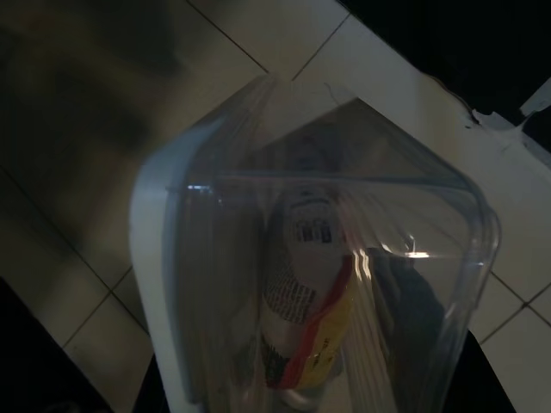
distance camera pixel <19, 181>
Measure in cm. Leave out the unit.
=> 90.6
Quick one: depth of pixel <58, 148>? Measure in cm. Leave out the unit.
=> 88.5
Compute the depth of pixel <85, 170> in camera coordinates. Measure in cm. Leave out the unit.
=> 86.7
Distance of pixel <40, 208> from camera < 38 cm? Return a boolean.
=> false
